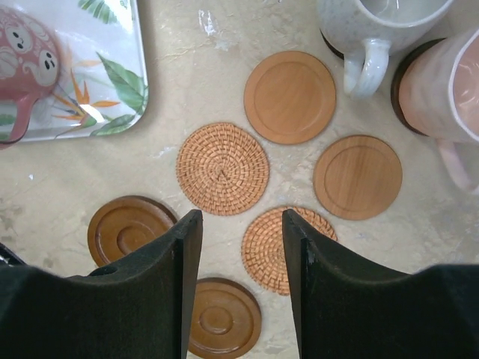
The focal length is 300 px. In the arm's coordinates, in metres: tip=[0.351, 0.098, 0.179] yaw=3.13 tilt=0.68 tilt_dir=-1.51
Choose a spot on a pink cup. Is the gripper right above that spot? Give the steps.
Pink cup: pixel (28, 54)
Where the gripper would land: (253, 166)
Gap right in the image ≈ -0.192 m
Gap up in the image ≈ 0.104 m
Image right, in the arm's axes = (cos(yaw), sin(yaw)) = (cos(3.13), sin(3.13)) = (-1.000, 0.012)
Image up, in the arm's axes = (-sin(yaw), cos(yaw)) = (-0.012, -1.000)
Move = gap right * image right + gap up * image up = -0.192 * (-1.000, 0.012) + 0.104 * (-0.012, -1.000) = (0.191, -0.106) m
New position = tip + move = (0.351, 0.098) + (0.191, -0.106) = (0.542, -0.008) m
Length of the move = sqrt(0.191^2 + (-0.106)^2) = 0.218 m
Lined up (within 0.02 m)? 0.218 >= 0.02, so no
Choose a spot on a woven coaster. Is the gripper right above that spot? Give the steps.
Woven coaster: pixel (221, 162)
Where the gripper would land: (253, 166)
Gap right in the image ≈ -0.033 m
Gap up in the image ≈ 0.004 m
Image right, in the arm's axes = (cos(yaw), sin(yaw)) = (cos(3.13), sin(3.13)) = (-1.000, 0.012)
Image up, in the arm's axes = (-sin(yaw), cos(yaw)) = (-0.012, -1.000)
Move = gap right * image right + gap up * image up = -0.033 * (-1.000, 0.012) + 0.004 * (-0.012, -1.000) = (0.033, -0.004) m
New position = tip + move = (0.351, 0.098) + (0.033, -0.004) = (0.384, 0.094) m
Length of the move = sqrt(0.033^2 + (-0.004)^2) = 0.033 m
Lined up (within 0.02 m)? 0.033 >= 0.02, so no
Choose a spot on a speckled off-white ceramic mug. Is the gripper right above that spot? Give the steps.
Speckled off-white ceramic mug: pixel (368, 30)
Where the gripper would land: (253, 166)
Gap right in the image ≈ 0.083 m
Gap up in the image ≈ 0.108 m
Image right, in the arm's axes = (cos(yaw), sin(yaw)) = (cos(3.13), sin(3.13)) = (-1.000, 0.012)
Image up, in the arm's axes = (-sin(yaw), cos(yaw)) = (-0.012, -1.000)
Move = gap right * image right + gap up * image up = 0.083 * (-1.000, 0.012) + 0.108 * (-0.012, -1.000) = (-0.084, -0.107) m
New position = tip + move = (0.351, 0.098) + (-0.084, -0.107) = (0.267, -0.009) m
Length of the move = sqrt((-0.084)^2 + (-0.107)^2) = 0.136 m
Lined up (within 0.02 m)? 0.136 >= 0.02, so no
